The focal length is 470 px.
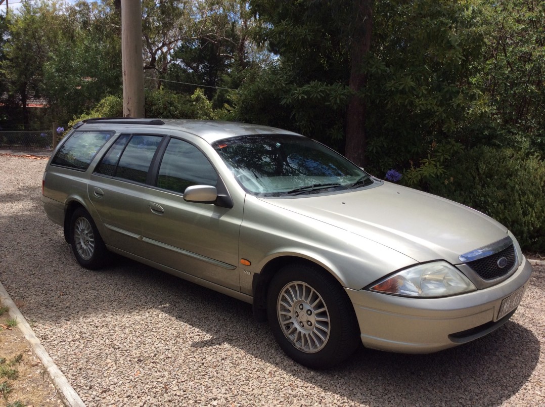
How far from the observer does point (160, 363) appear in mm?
3453

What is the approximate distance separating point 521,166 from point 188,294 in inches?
196

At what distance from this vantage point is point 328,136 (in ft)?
28.3

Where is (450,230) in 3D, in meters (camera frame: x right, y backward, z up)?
(1.27, -3.35, -0.19)

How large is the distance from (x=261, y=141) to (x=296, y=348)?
1.97 meters

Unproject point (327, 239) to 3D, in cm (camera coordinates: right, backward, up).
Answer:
(37, -315, -24)

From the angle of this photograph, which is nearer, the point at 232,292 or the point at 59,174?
the point at 232,292

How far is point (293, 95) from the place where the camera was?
770 centimetres

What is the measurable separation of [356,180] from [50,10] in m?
31.3

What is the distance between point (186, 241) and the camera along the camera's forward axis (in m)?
4.06

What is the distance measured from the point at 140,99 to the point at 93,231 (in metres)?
4.36

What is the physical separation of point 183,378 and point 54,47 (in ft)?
97.6

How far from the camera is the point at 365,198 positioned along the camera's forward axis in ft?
12.7

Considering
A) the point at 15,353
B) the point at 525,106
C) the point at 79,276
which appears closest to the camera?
the point at 15,353

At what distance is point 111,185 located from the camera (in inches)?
192

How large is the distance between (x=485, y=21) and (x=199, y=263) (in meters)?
6.99

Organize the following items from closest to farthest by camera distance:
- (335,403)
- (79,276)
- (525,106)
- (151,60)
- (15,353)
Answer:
(335,403), (15,353), (79,276), (525,106), (151,60)

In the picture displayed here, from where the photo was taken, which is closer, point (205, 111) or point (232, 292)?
point (232, 292)

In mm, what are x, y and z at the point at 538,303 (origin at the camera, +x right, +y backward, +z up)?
(2557, -4523, -958)

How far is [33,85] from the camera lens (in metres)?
29.7

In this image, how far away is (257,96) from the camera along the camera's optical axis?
8562mm

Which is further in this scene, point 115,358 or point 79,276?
point 79,276

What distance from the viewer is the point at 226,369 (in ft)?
11.1
